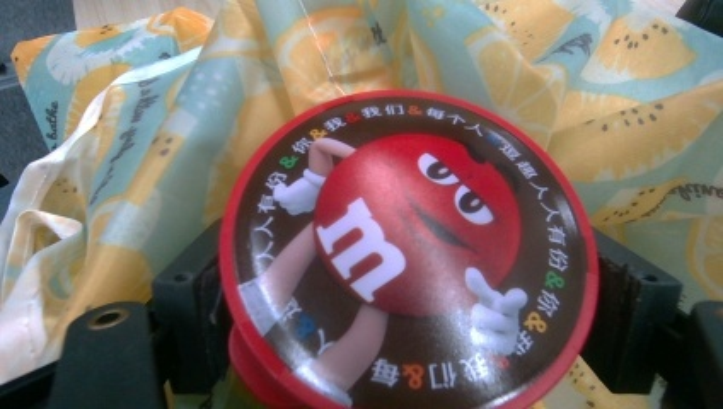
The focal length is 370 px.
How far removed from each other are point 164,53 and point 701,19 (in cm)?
24.2

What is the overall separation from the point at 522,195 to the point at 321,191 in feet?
0.121

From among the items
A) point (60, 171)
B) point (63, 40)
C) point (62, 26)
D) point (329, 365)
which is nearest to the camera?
point (329, 365)

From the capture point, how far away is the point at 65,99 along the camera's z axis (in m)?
0.128

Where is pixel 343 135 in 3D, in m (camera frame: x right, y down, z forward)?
(-0.003, -0.012, 0.068)

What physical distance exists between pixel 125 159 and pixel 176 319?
4.7cm

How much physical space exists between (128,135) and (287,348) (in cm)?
7.1

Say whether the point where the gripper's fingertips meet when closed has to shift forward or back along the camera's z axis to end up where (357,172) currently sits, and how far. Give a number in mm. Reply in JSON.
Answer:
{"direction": "back", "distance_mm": 46}

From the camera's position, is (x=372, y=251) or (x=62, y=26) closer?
(x=372, y=251)

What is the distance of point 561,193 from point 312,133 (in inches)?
1.86

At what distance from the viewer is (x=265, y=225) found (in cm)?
6.1

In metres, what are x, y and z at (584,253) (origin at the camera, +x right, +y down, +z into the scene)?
(0.040, 0.009, 0.065)

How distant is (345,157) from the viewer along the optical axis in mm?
67

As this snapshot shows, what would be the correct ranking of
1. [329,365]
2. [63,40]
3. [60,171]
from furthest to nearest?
[63,40], [60,171], [329,365]

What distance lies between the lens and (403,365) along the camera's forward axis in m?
0.057

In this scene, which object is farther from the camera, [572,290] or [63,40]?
[63,40]

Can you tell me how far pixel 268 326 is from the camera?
56 millimetres

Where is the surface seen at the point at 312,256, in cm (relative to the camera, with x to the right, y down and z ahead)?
(-0.8, 0.9, 6.1)

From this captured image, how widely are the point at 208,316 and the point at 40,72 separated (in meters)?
0.127

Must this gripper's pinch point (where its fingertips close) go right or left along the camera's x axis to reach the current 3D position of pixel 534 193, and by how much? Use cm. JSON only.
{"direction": "right", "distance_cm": 2.3}

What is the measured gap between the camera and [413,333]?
0.058 meters

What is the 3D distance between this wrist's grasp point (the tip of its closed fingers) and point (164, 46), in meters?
0.098

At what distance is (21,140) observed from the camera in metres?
0.904

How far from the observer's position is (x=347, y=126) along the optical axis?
0.068m

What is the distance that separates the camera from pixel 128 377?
4.9 centimetres

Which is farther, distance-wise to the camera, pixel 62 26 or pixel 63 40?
pixel 62 26

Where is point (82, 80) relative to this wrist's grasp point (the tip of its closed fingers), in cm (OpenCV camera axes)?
(-10.5, -4.9, 1.4)
